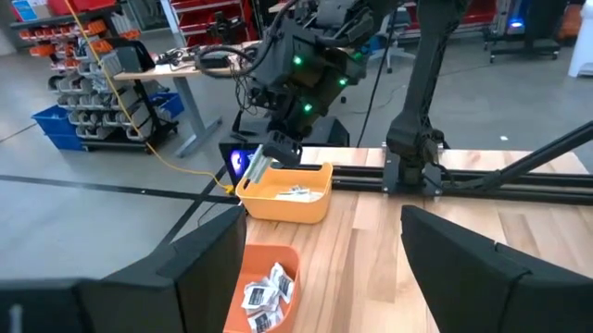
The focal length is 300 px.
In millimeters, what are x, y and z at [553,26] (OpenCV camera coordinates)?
(2692, -1512, 3140)

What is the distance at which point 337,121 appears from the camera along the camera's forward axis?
138.6 cm

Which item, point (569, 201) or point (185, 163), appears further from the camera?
point (185, 163)

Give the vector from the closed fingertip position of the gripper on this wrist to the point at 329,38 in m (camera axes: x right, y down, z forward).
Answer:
(0.026, -0.176, 0.249)

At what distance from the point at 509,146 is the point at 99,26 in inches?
126.20

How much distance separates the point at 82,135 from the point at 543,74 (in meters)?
4.587

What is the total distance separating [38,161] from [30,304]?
159.13 inches

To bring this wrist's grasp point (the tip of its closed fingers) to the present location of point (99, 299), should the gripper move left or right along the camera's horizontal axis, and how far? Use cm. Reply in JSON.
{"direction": "left", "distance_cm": 3.6}

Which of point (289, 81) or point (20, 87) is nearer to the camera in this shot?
point (289, 81)

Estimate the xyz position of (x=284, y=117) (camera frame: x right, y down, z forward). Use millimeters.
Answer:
(-20, -74, 428)

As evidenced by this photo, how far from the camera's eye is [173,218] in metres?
2.038

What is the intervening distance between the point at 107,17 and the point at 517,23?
4.097 meters

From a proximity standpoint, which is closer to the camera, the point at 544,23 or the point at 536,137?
the point at 536,137

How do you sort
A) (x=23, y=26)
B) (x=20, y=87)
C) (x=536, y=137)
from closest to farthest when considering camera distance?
(x=536, y=137)
(x=23, y=26)
(x=20, y=87)

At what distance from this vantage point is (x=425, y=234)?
0.291 ft

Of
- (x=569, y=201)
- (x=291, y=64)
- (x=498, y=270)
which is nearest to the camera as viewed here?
(x=498, y=270)

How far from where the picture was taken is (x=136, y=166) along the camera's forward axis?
8.863ft

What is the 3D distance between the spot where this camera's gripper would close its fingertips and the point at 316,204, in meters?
0.502

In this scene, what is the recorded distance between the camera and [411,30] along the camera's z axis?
3.631 metres

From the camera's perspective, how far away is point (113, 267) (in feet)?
5.780

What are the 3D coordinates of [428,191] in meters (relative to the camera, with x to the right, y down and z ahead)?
(0.277, 0.049, 0.639)

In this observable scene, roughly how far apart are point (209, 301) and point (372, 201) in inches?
24.88

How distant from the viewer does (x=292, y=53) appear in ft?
1.102

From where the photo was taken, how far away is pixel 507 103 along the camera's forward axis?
255.7 centimetres

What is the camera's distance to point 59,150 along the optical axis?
3.216 meters

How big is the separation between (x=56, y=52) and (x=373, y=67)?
3200mm

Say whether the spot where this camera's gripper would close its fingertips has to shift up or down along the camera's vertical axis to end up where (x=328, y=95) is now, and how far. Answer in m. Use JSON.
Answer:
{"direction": "up", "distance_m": 0.119}
